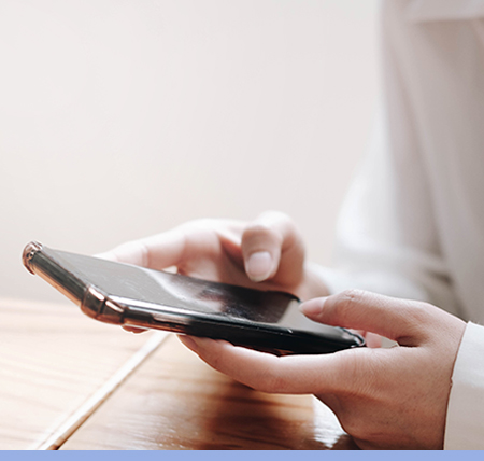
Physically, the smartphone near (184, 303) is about 16.7 centimeters in length.
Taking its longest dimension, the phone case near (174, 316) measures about 16.1 centimeters.
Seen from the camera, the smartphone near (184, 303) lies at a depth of 35.1 centimeters.
